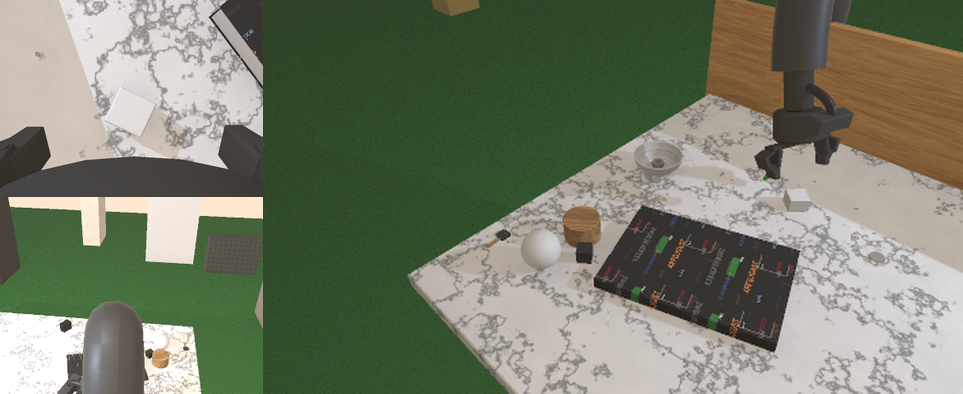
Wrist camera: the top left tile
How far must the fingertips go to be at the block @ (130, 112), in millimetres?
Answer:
Measured from the fingertips, the block @ (130, 112) is 41 mm away.
